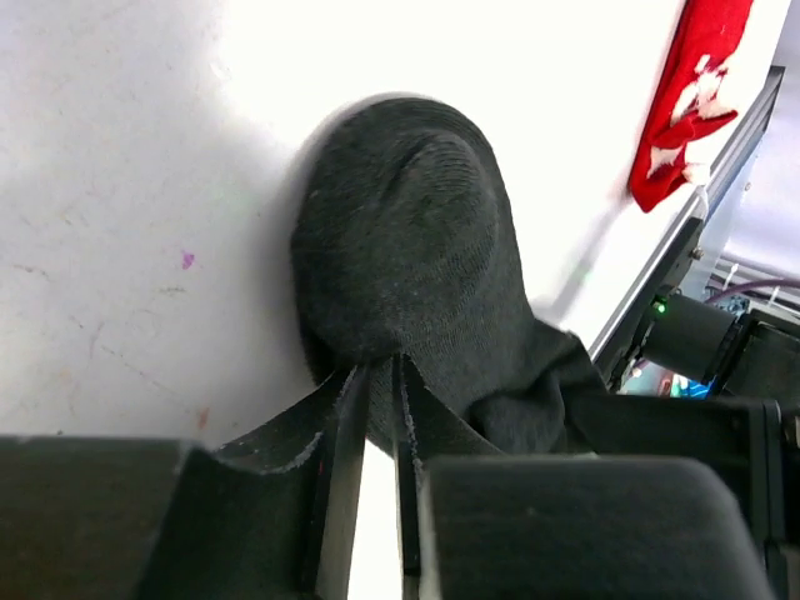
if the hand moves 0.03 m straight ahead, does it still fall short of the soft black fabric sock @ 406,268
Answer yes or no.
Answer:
No.
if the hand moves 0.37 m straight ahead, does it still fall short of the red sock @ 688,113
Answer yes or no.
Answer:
No.
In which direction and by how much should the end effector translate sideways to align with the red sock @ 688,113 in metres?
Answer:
Right: 0.164 m.
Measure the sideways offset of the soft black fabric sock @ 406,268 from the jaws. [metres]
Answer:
Right: 0.008 m.
